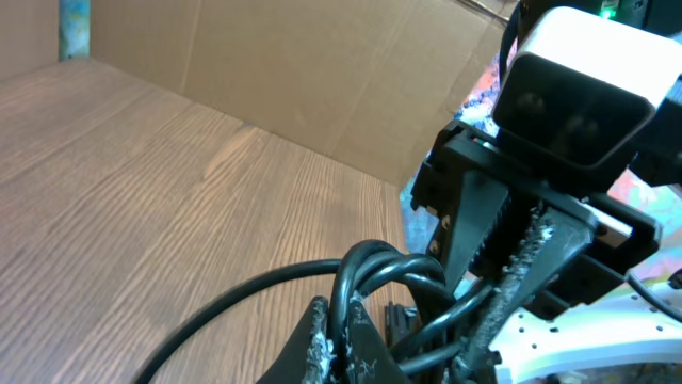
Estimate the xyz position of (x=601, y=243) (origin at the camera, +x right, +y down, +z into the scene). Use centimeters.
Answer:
(11.9, 2.3, 15.7)

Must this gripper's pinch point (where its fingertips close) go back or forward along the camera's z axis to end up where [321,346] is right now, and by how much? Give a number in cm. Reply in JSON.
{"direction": "back", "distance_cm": 2.6}

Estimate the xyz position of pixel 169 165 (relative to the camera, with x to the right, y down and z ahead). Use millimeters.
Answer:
(-307, -47, 615)

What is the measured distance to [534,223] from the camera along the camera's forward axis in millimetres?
149

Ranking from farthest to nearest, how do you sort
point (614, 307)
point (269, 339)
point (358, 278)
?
point (269, 339)
point (614, 307)
point (358, 278)

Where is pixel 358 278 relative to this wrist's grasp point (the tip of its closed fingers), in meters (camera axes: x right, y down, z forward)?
(0.006, -0.009, 0.003)

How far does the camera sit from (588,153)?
127 millimetres

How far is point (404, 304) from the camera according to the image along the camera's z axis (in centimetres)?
59.9

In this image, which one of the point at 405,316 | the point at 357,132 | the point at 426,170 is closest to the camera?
the point at 426,170

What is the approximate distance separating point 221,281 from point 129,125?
380mm

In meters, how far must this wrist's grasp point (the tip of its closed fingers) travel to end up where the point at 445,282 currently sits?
0.06

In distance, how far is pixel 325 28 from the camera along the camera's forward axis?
0.70 metres

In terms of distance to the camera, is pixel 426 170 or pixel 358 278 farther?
pixel 426 170

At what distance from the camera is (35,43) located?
25.15 inches

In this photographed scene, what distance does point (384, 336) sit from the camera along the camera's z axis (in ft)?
1.73

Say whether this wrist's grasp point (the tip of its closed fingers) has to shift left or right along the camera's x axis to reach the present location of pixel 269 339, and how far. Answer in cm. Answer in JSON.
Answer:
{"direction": "left", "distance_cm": 9.4}

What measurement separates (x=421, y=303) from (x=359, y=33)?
0.68 meters

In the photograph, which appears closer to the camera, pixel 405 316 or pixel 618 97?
pixel 618 97

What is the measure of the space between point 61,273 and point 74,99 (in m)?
0.40

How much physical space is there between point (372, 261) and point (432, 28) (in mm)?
697

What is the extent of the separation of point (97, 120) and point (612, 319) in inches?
31.92

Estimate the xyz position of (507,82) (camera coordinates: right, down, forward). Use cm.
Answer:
(6.0, -4.0, 12.6)

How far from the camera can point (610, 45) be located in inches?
4.16

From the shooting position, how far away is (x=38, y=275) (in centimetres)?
39.0

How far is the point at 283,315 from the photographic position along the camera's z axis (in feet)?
1.59

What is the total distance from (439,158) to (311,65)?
63.7cm

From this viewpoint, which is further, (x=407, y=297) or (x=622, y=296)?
(x=407, y=297)
